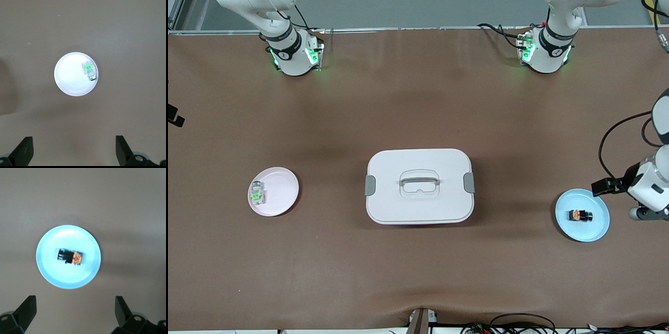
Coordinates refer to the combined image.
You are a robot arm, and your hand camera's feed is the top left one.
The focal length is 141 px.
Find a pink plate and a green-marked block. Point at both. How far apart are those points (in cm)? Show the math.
Pink plate: at (70, 80), depth ≈ 60.3 cm
Green-marked block: at (89, 70), depth ≈ 56.8 cm
Gap across the image ≈ 8.7 cm
Depth gap = 60.3 - 56.8 = 3.5 cm
Straight-line distance = √(gap across the image² + depth gap²) = √(8.7² + 3.5²) = 9.4 cm
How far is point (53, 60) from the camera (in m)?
0.59
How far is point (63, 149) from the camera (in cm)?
67.1
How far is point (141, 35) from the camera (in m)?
0.56
